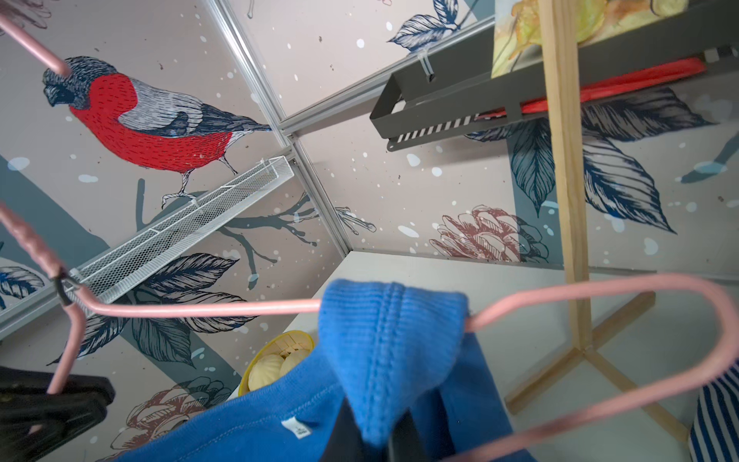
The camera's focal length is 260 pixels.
Measured in 3D, the distance from the surface at (418, 341) to the surface at (358, 26) is 59 centimeters.
Measured in 3D, the distance from the surface at (382, 134) to the surface at (645, 125) is 39 centimeters.
Measured in 3D, the distance from the surface at (131, 401) to the surface at (156, 336) is 12 centimeters.
